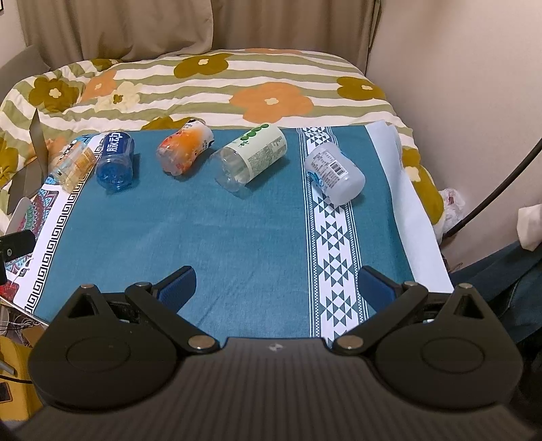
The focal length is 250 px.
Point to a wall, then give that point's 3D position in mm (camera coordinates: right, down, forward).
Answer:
(457, 102), at (618, -366, 625)

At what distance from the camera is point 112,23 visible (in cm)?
94.6

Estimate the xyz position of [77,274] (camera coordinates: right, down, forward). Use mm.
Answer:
(-280, 90, 271)

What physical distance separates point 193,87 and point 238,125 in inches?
13.02

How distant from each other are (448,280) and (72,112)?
1.385m

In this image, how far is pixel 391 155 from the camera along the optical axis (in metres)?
0.391

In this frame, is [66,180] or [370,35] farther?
[370,35]

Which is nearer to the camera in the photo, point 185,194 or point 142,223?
point 142,223

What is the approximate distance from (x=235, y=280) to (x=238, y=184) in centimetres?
14.2

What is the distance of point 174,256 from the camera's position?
0.993 ft

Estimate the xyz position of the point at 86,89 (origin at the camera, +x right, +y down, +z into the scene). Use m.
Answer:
(-1.012, -0.653, 0.957)

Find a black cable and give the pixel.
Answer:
(491, 197)

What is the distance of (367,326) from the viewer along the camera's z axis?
0.063 m

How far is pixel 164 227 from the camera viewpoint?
0.327m

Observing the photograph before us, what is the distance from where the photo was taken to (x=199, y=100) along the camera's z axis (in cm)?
83.1

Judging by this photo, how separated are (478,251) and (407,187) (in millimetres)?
578

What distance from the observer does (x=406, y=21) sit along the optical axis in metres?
0.763

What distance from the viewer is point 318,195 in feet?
1.211

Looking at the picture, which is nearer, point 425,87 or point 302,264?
point 302,264
